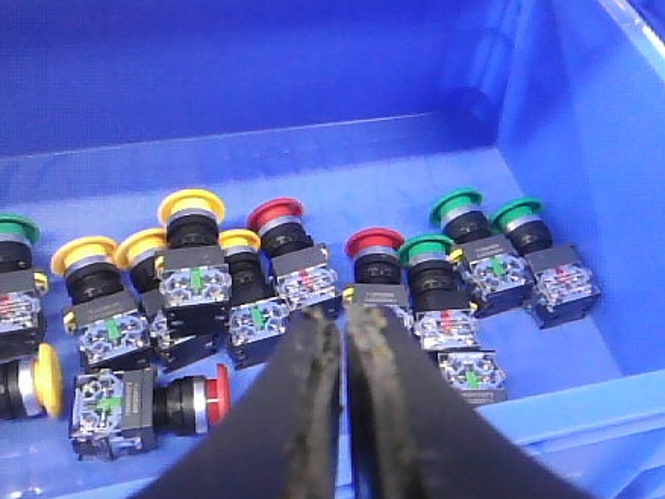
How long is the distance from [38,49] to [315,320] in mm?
394

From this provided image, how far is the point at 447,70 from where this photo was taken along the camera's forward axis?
0.540 metres

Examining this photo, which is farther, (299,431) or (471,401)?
(471,401)

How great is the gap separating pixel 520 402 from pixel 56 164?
14.37 inches

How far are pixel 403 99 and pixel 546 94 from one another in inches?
4.47

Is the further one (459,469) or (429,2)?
(429,2)

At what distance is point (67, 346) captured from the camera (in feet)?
1.379

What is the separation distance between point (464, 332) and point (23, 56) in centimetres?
30.3

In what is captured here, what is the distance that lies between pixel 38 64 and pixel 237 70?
121mm

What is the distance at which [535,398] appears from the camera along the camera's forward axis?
25.8cm

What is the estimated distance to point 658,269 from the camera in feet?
1.307

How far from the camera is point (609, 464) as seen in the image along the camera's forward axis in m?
0.321

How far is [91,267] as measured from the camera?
1.387 feet

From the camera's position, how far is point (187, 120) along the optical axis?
1.683 feet

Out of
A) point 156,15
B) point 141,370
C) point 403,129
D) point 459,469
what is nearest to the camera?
point 459,469

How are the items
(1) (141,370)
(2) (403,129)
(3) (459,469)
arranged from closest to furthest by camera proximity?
(3) (459,469)
(1) (141,370)
(2) (403,129)

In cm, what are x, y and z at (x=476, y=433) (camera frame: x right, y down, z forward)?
(1.5, 1.9, 7.8)

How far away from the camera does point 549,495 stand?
6.6cm

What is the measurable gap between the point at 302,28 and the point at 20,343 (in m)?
0.251

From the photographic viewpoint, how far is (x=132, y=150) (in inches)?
20.32

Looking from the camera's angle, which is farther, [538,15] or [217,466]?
[538,15]

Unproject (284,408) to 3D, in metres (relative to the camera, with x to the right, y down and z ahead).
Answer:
(-0.005, 0.017, 0.083)

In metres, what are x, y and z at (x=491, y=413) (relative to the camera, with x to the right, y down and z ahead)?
(0.053, 0.054, 0.254)
